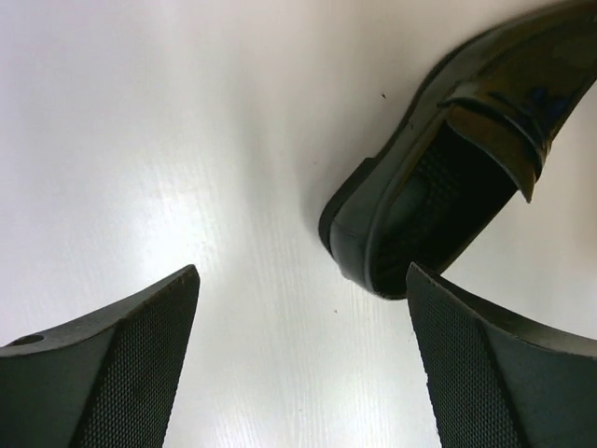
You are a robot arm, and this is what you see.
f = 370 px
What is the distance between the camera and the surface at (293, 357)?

13.6 in

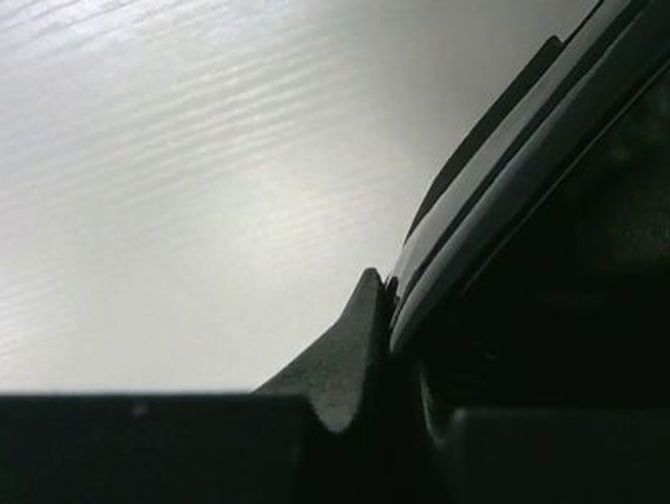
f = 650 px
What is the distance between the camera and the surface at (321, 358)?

3.8 in

